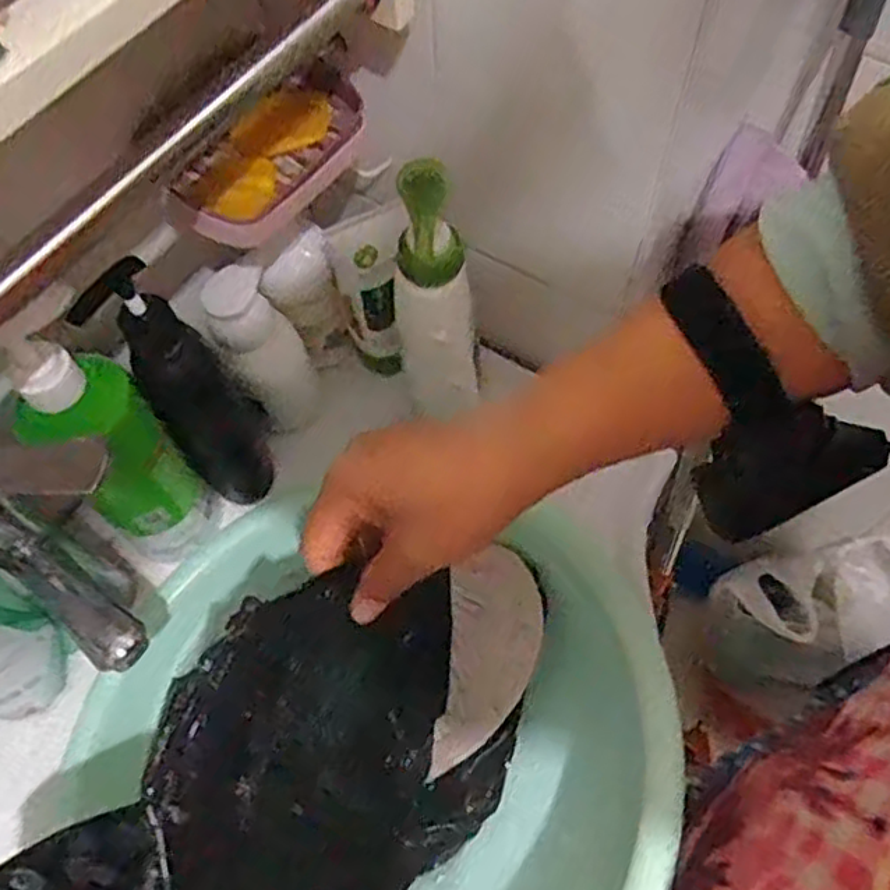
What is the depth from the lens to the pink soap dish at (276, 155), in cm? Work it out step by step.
Opposite edges: (179, 230), (342, 73)
True size across the line of sight ≈ 12.4 cm
Size in the image = √((342 - 179)² + (230 - 73)²) = 226 px
Focal length ≈ 810 px
Depth = focal length · true size / size in the image = 810 · 12.4 / 226 = 44.4 cm
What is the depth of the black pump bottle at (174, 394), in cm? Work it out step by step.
Opposite edges: (95, 280), (270, 489)
True size across the line of sight ≈ 16.7 cm
Size in the image = √((270 - 95)² + (489 - 280)²) = 273 px
Depth = focal length · true size / size in the image = 810 · 16.7 / 273 = 49.5 cm
